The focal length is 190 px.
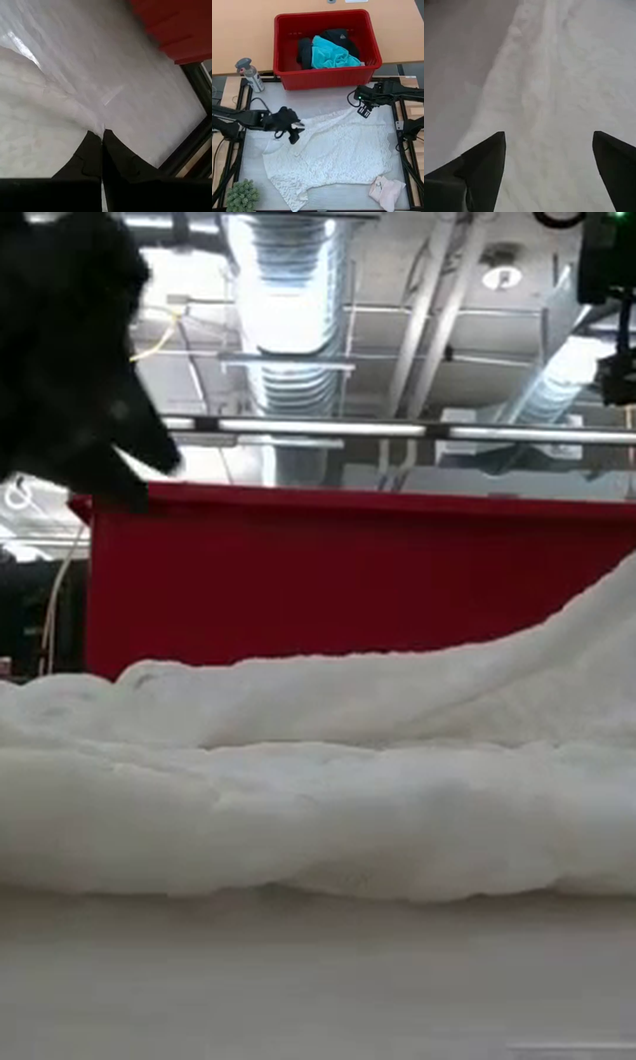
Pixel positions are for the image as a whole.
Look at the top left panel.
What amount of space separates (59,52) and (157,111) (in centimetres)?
17.5

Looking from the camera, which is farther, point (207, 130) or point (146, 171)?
point (207, 130)

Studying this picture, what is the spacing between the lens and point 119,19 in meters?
0.28

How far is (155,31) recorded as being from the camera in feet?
0.86

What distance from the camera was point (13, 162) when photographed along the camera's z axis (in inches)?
8.71

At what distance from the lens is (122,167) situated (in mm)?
66

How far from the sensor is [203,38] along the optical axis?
0.749 ft

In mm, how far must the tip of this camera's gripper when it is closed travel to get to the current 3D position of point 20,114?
155

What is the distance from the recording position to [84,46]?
260 mm

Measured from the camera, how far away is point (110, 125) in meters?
0.28

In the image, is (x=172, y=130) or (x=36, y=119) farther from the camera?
(x=172, y=130)

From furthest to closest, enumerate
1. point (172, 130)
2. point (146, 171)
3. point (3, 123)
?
point (172, 130) > point (3, 123) > point (146, 171)

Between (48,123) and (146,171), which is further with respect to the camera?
(48,123)

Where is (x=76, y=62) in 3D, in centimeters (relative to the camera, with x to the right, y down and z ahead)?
(-4.1, -6.0, 25.7)

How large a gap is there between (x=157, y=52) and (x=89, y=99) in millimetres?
132

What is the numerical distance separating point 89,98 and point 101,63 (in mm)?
52

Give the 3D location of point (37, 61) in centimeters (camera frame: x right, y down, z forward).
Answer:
(-8.8, -5.7, 23.4)

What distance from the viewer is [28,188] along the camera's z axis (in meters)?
0.03

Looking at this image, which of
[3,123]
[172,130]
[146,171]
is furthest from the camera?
[172,130]

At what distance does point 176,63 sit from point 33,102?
21.8 centimetres

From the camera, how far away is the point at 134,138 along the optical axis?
301 millimetres

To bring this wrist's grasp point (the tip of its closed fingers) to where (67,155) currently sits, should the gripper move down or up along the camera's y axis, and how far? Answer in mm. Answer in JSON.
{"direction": "down", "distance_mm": 48}

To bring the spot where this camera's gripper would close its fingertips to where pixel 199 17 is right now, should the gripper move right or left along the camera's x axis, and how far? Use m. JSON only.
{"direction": "right", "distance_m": 0.098}

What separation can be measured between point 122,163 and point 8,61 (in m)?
0.20

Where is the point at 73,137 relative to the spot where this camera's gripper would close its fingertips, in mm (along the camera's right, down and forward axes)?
(-41, 24, 147)

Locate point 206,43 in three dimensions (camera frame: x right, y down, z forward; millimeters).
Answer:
(113, -71, 232)

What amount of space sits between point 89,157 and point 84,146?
0.01 meters
